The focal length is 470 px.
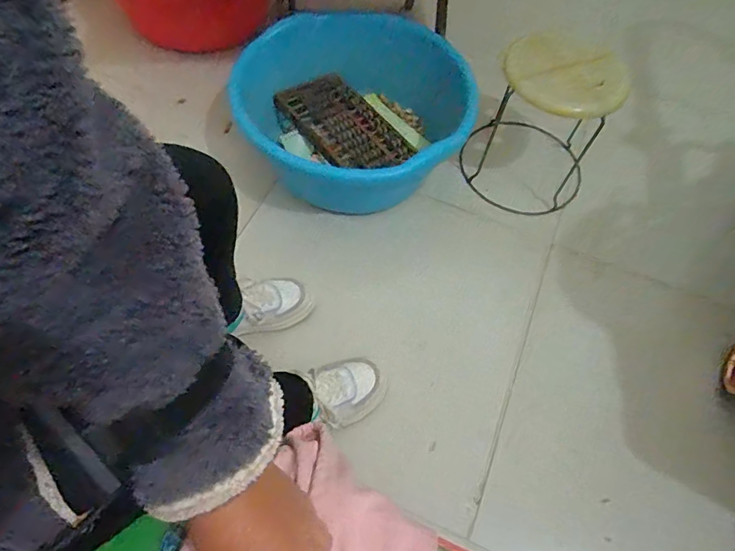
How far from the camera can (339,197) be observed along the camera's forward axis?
0.965m

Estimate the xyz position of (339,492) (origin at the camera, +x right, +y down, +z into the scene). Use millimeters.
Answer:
(-23, 178, 386)

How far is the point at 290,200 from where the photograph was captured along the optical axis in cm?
101.7

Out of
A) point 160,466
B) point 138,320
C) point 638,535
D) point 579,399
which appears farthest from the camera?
point 579,399

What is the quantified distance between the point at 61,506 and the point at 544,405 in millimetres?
785

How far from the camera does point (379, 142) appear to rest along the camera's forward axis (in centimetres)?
101.7

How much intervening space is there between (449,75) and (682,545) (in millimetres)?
911

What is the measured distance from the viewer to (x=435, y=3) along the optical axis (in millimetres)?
1188

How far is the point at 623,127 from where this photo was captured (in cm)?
112.0

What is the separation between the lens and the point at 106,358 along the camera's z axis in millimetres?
232

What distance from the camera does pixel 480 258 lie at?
100.5 cm

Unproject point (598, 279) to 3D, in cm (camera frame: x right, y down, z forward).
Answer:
(49.7, 0.8, 101.5)

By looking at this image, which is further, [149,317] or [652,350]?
[652,350]

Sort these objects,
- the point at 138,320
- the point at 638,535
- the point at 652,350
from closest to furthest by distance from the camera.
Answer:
the point at 138,320 < the point at 638,535 < the point at 652,350

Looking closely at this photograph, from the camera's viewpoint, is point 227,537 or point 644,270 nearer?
point 227,537

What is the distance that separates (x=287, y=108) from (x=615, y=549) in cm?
100.9

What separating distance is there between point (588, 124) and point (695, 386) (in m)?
0.584

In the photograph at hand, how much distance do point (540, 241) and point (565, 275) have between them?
89mm

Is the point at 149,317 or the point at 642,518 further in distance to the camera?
the point at 642,518

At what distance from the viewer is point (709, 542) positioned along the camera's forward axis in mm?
696

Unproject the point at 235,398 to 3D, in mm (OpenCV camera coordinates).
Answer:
(-78, 73, 279)

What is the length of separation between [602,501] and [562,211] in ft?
1.898

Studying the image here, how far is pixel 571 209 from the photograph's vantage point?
1.041m
